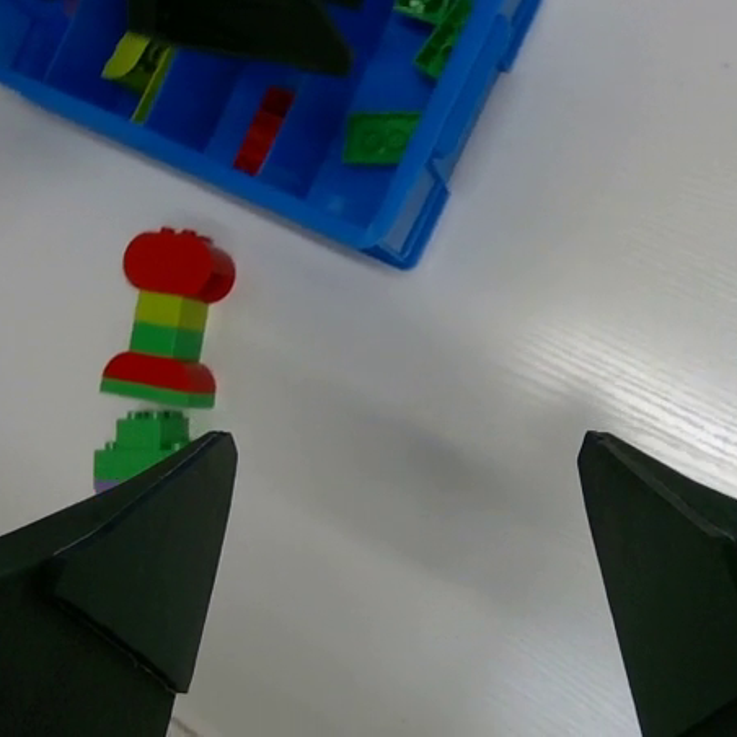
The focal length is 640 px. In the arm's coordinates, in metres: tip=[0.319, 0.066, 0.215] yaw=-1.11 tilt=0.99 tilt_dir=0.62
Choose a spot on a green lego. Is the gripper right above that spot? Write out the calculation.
Green lego: at (379, 134)
Spot straight below the gripper: (504, 435)
Error right in the picture ≈ -0.070 m
Error up in the picture ≈ 0.183 m
Picture right, in the arm's axes = (cos(yaw), sin(yaw)) = (cos(-1.11), sin(-1.11)) = (0.445, -0.896)
Picture up, in the arm's axes = (-sin(yaw), cos(yaw)) = (0.896, 0.445)
Move = error right × picture right + error up × picture up = -0.070 × (0.445, -0.896) + 0.183 × (0.896, 0.445) = (0.133, 0.144) m
Goal = tip + move = (0.319, 0.066) + (0.133, 0.144) = (0.452, 0.210) m
Length of the move = √(0.133² + 0.144²) = 0.196 m
Lined up (within 0.02 m)? 0.196 ≥ 0.02, so no
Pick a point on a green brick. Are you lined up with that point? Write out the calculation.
Green brick: at (150, 338)
Spot straight below the gripper: (504, 435)
Error right in the picture ≈ -0.213 m
Error up in the picture ≈ 0.061 m
Picture right, in the arm's axes = (cos(yaw), sin(yaw)) = (cos(-1.11), sin(-1.11)) = (0.445, -0.896)
Picture up, in the arm's axes = (-sin(yaw), cos(yaw)) = (0.896, 0.445)
Move = error right × picture right + error up × picture up = -0.213 × (0.445, -0.896) + 0.061 × (0.896, 0.445) = (-0.040, 0.218) m
Goal = tip + move = (0.319, 0.066) + (-0.040, 0.218) = (0.279, 0.284) m
Length of the move = √((-0.040)² + 0.218²) = 0.222 m
Lined up (within 0.02 m)? 0.222 ≥ 0.02, so no
